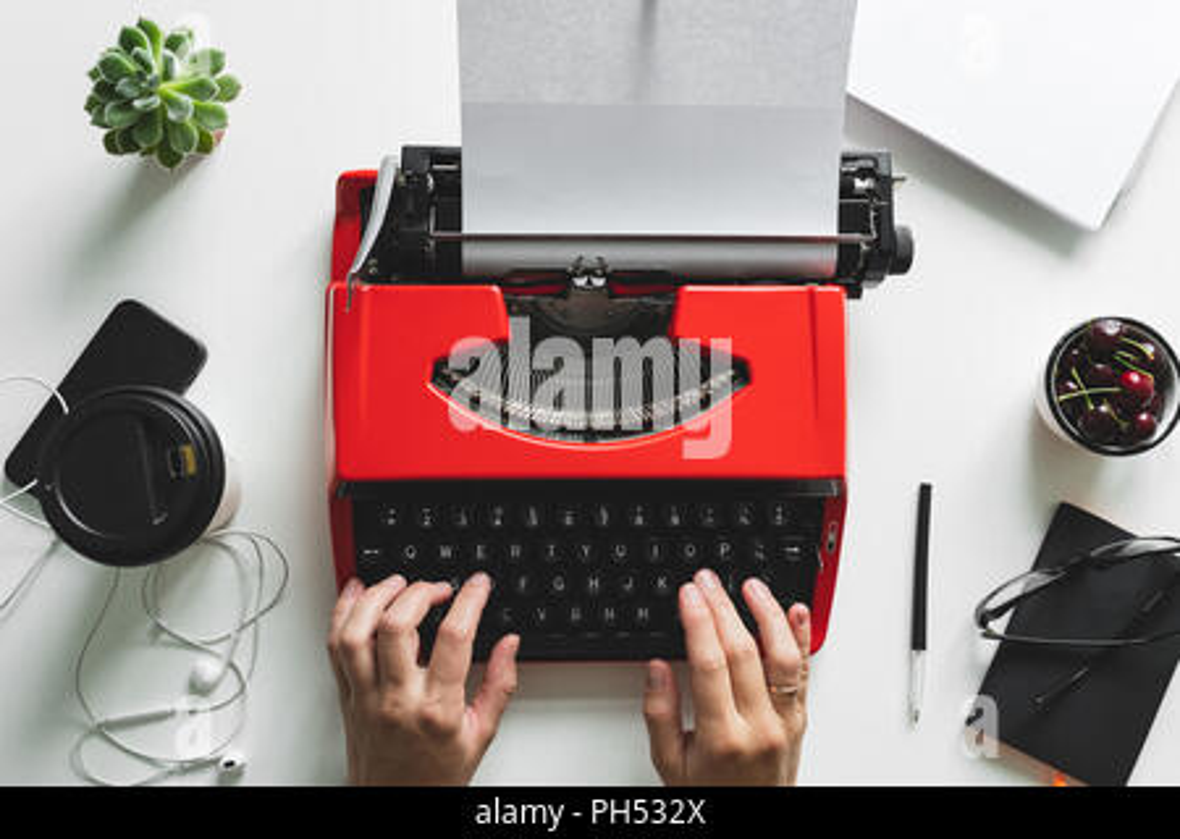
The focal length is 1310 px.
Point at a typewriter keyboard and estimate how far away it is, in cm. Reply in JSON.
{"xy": [591, 554], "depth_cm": 73.1}
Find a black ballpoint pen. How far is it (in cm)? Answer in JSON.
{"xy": [919, 601], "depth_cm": 77.9}
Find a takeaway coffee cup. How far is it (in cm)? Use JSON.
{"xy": [135, 478], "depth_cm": 69.2}
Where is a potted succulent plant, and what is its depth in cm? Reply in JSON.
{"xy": [161, 95], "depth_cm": 72.1}
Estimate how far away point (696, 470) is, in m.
0.710
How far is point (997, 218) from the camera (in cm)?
80.1
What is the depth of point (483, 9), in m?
0.628
